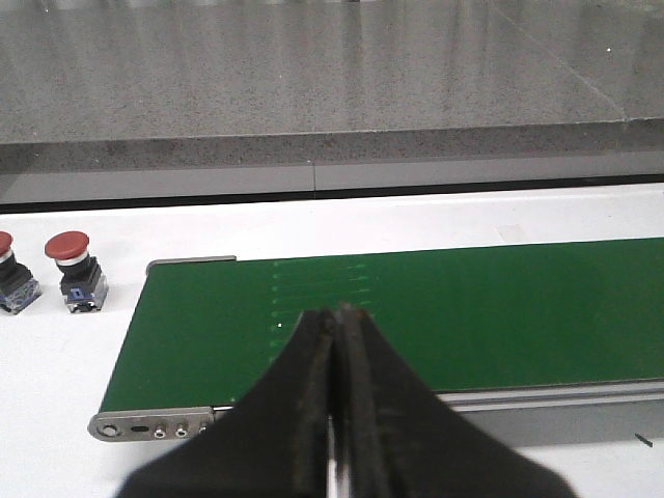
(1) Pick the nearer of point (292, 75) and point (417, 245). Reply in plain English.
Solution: Point (417, 245), by the look of it.
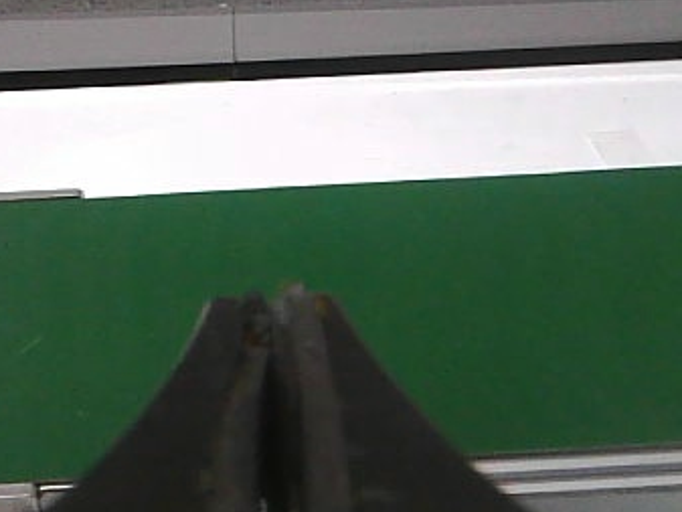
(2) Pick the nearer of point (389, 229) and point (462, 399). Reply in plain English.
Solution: Point (462, 399), by the look of it.
